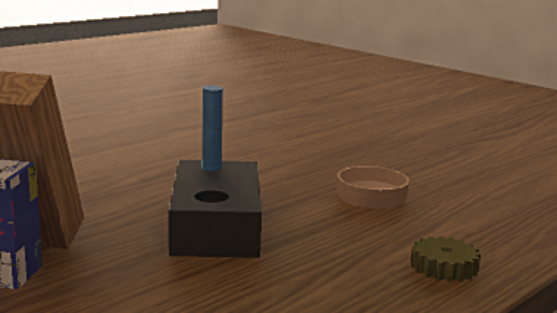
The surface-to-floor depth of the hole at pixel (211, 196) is 0.7 cm.
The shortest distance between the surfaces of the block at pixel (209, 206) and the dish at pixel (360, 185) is 6.7 cm.
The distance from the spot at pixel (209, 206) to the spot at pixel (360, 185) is 17.6 cm.
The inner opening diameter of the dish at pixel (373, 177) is 5.3 cm.
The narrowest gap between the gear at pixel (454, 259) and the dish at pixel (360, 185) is 8.1 cm.
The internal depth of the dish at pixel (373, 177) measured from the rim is 1.2 cm.
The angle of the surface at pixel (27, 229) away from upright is 0 deg.
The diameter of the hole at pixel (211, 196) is 2.3 cm.
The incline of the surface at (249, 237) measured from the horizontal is 90 deg.
